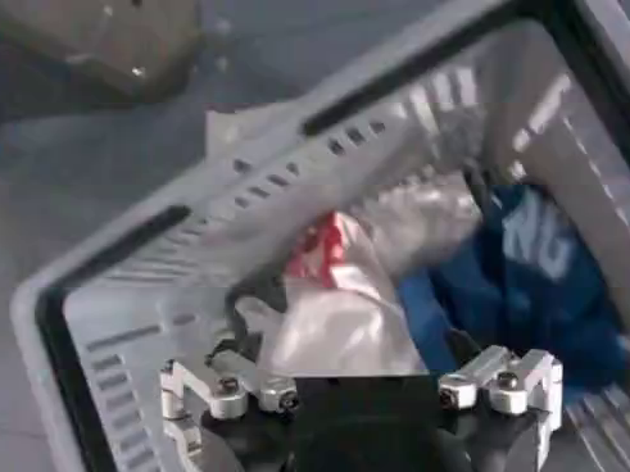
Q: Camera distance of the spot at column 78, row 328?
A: ~32.3 cm
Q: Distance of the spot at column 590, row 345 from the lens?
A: ~31.0 cm
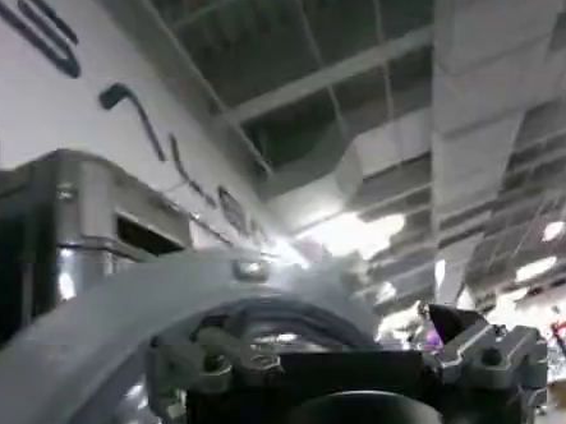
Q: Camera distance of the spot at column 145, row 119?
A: ~313.1 cm
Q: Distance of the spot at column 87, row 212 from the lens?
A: ~52.3 cm
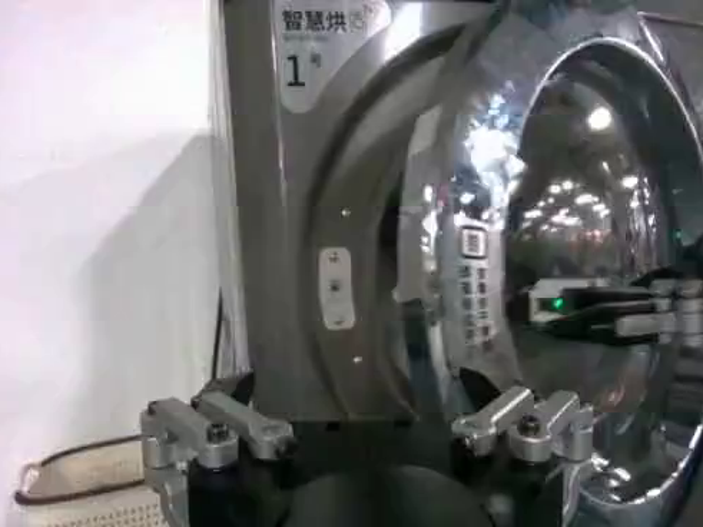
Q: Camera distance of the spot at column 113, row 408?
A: ~113.1 cm
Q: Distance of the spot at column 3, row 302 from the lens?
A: ~105.5 cm
